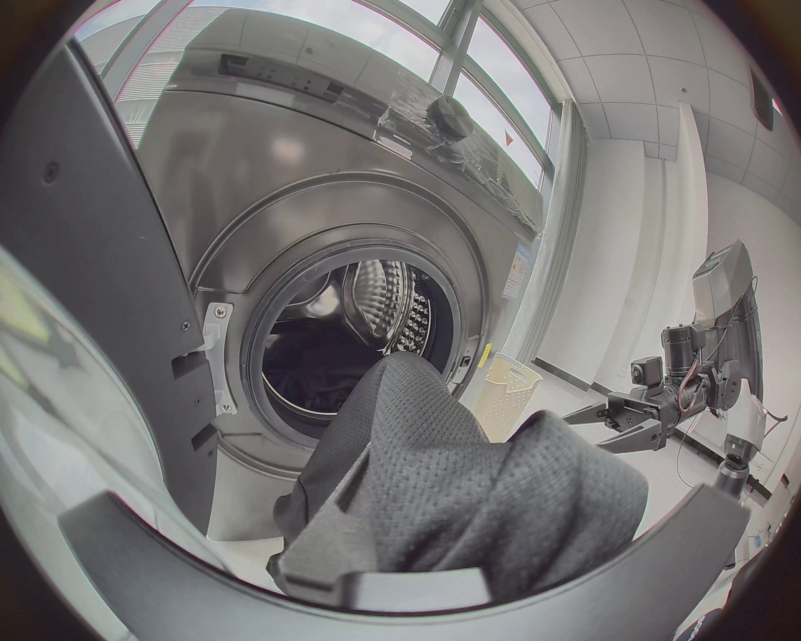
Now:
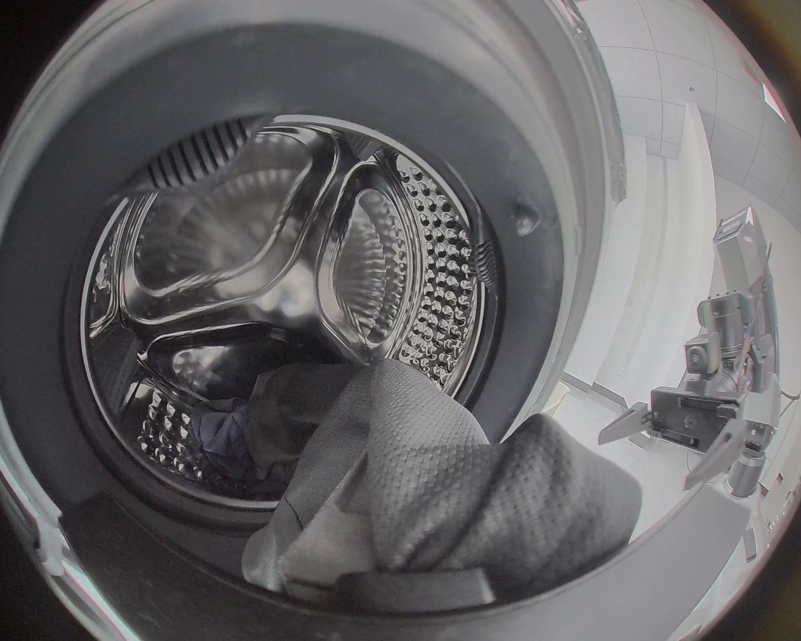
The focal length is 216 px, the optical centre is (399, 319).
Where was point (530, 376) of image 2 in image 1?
[448, 344]
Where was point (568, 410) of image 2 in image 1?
[561, 404]
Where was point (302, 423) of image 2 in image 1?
[334, 373]
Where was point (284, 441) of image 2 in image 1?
[325, 382]
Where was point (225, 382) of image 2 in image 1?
[279, 359]
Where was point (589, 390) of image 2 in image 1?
[588, 389]
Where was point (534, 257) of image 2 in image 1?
[433, 288]
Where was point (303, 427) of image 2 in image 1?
[334, 375]
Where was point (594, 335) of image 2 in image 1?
[591, 335]
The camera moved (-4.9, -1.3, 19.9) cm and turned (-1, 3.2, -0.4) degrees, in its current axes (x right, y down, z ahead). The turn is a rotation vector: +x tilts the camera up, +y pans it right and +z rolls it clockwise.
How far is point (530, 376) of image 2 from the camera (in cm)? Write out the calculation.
In image 1: (448, 344)
Lens distortion: too large to triangulate
Depth: about 16.3 cm
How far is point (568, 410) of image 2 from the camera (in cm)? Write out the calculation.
In image 1: (561, 404)
Lens distortion: too large to triangulate
Depth: about 123.1 cm
